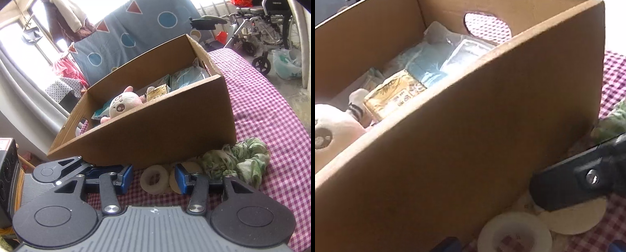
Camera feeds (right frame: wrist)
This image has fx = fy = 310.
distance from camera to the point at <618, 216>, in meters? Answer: 0.182
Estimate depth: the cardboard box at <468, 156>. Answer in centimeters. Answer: 16.0
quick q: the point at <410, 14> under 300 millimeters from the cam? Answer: No.
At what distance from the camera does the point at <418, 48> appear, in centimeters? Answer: 37.8
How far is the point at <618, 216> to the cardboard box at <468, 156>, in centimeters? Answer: 11.1
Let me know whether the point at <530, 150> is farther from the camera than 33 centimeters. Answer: No.
